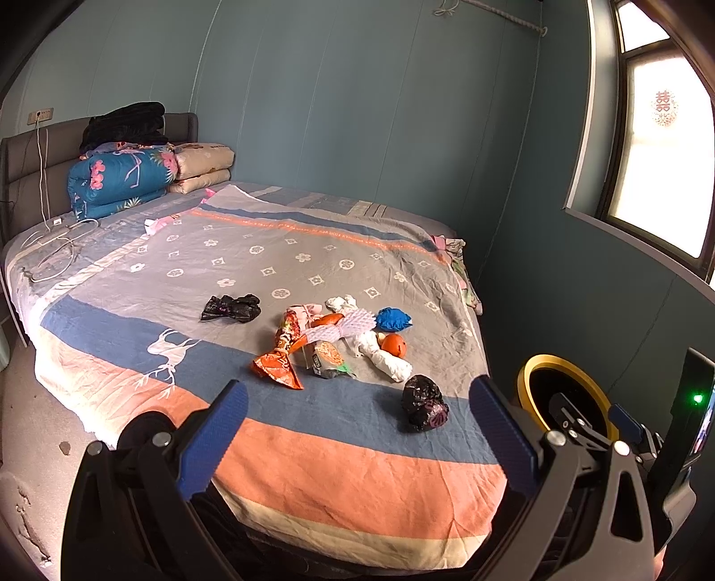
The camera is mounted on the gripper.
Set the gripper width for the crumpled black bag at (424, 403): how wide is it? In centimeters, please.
6.1

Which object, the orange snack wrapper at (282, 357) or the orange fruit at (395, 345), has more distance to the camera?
orange fruit

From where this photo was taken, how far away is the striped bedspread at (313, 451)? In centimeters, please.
31.2

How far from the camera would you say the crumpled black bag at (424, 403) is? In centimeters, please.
36.7

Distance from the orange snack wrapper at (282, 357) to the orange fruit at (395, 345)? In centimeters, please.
20.7

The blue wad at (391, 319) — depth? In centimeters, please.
57.7

